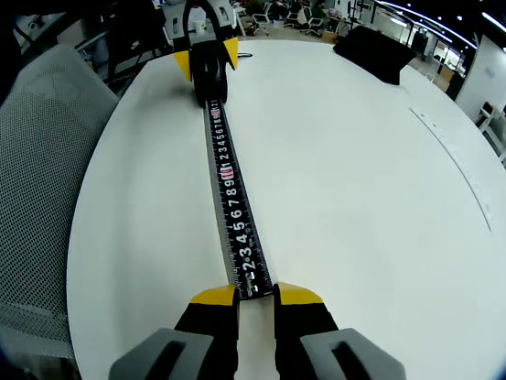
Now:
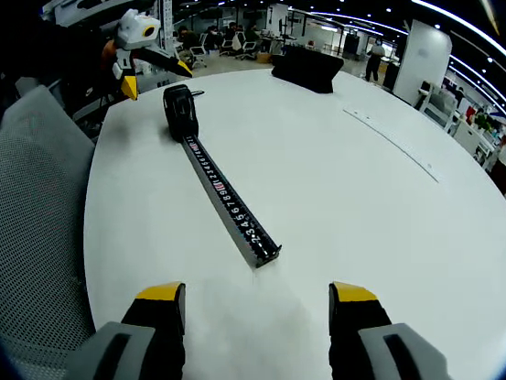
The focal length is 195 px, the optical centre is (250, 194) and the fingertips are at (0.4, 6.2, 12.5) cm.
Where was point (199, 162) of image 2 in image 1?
[212, 134]
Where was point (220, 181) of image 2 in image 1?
[230, 165]
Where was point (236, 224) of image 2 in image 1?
[227, 227]
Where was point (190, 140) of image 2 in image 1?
[214, 104]
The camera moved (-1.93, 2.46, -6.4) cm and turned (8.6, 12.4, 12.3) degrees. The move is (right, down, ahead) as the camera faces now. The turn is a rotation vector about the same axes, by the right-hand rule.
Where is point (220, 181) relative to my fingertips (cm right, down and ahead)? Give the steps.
Match in image 1: (230, 165)
Lens distortion: small
With the camera's turn undone = (230, 165) rotated by (-8.6, -12.4, -12.3) degrees = (183, 203)
Disparity in x = 183 - 220 = -37 px
Pixels from centre = 183 - 250 = -67 px
Depth = (focal length × move right - pixels from centre × move ahead) / disparity = (195 × (-1.93) - (-67) × (-6.4)) / (-37) = (-376.35 - 428.8) / (-37) = -805.15 / (-37) = 21.8 cm
Right of the camera ≈ -3.5 cm
Down from the camera ≈ -1.5 cm
From the fingertips = (right, down, depth) - fingertips = (-3.5, -1.5, 21.8) - (0.4, 6.2, 12.5) = (-3.9, -7.7, 9.3) cm
Between the fingers? no
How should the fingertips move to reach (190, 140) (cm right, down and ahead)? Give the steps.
Match in image 1: (214, 104)
Lens distortion: small
With the camera's turn undone = (214, 104) rotated by (-8.6, -12.4, -12.3) degrees = (155, 146)
Disparity in x = 155 - 190 = -35 px
Pixels from centre = 155 - 250 = -95 px
Depth = (focal length × move right - pixels from centre × move ahead) / disparity = (195 × (-1.93) - (-95) × (-6.4)) / (-35) = (-376.35 - 608) / (-35) = -984.35 / (-35) = 28.1 cm
Right of the camera ≈ -9.3 cm
Down from the camera ≈ -8.3 cm
From the fingertips = (right, down, depth) - fingertips = (-9.3, -8.3, 28.1) - (0.4, 6.2, 12.5) = (-9.7, -14.5, 15.6) cm
Between the fingers? no
